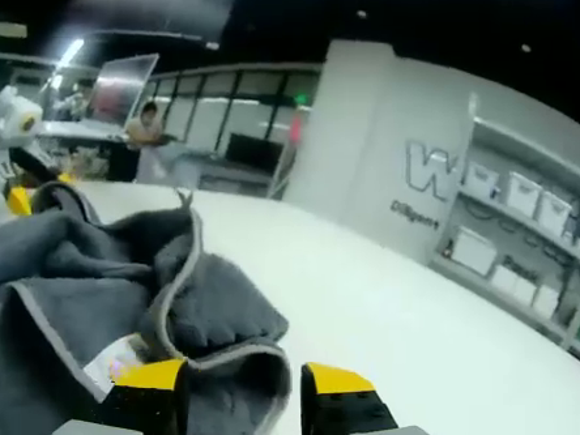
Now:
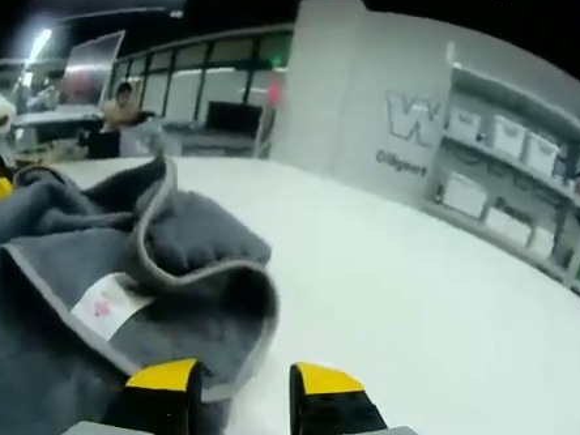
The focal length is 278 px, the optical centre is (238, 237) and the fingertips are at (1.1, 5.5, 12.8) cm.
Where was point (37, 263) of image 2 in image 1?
[48, 311]
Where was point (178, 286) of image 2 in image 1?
[195, 370]
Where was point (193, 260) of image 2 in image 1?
[213, 341]
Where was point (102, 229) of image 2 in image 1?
[119, 279]
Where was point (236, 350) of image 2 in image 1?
[245, 423]
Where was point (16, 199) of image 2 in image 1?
[29, 227]
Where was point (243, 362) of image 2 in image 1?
out of view
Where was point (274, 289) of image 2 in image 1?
[288, 369]
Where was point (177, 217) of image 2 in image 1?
[198, 288]
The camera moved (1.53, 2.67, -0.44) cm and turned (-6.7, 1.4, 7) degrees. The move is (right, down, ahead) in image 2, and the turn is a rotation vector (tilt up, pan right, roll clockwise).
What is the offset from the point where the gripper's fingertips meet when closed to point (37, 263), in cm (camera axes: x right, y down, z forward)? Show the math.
In image 1: (48, 311)
Lens distortion: too large to triangulate
Estimated depth ≈ 13.9 cm
Right of the camera ≈ -12.6 cm
Down from the camera ≈ 1.6 cm
From the fingertips = (right, down, depth) − fingertips = (-12.6, 1.6, 13.9) − (1.1, 5.5, 12.8) = (-13.7, -3.9, 1.1) cm
Would closing now pinch that exact spot? no
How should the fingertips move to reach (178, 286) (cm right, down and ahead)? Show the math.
In image 1: (195, 370)
Lens distortion: too large to triangulate
Estimated depth ≈ 14.1 cm
Right of the camera = (x − centre x) × depth / focal length = (178 − 238) × 14.1 / 278 = -3.0 cm
Down from the camera = (y − centre y) × depth / focal length = (286 − 237) × 14.1 / 278 = 2.5 cm
From the fingertips = (right, down, depth) − fingertips = (-3.0, 2.5, 14.1) − (1.1, 5.5, 12.8) = (-4.1, -3.0, 1.3) cm
Would closing now pinch that exact spot? no
